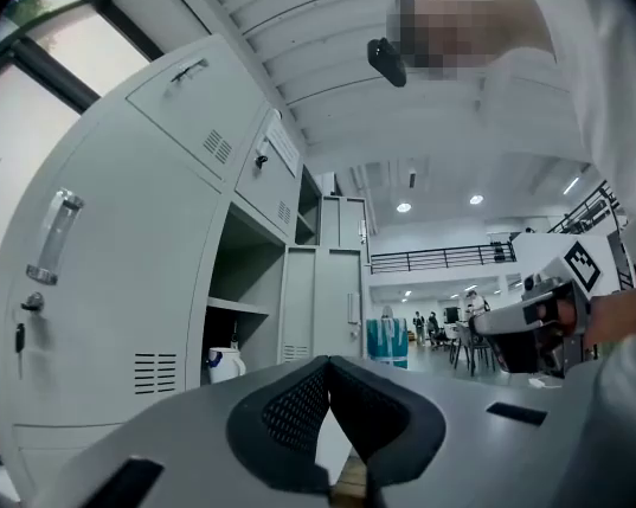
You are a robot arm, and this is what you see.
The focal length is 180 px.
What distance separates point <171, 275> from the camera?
23.7 centimetres
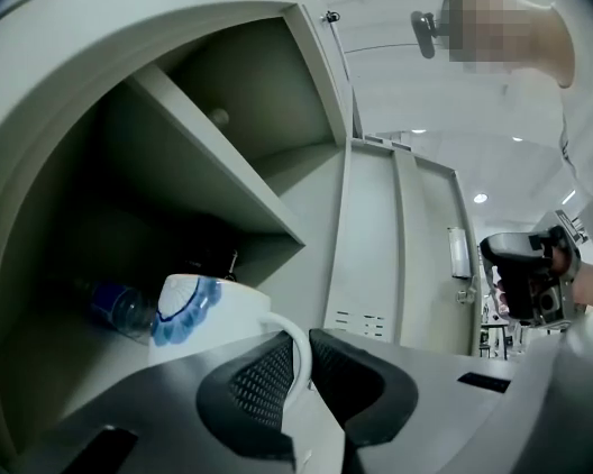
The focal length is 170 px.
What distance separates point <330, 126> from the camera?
28.6 centimetres
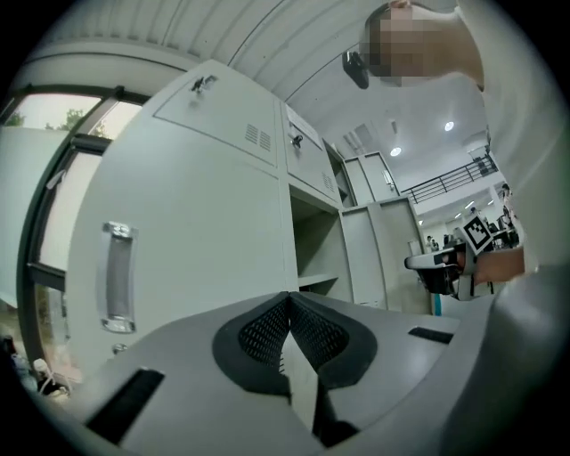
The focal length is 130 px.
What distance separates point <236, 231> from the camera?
18.2 centimetres
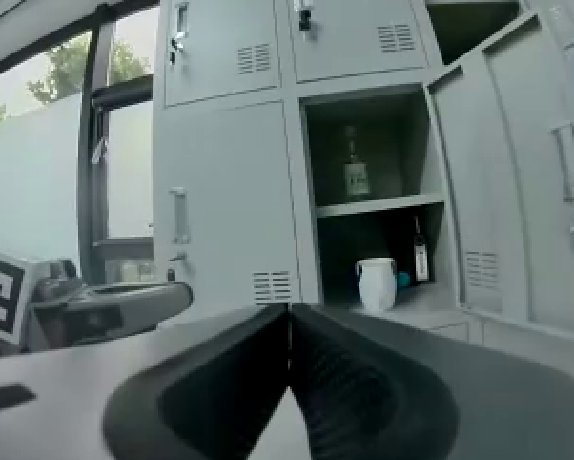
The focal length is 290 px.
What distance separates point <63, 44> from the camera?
143.6 centimetres
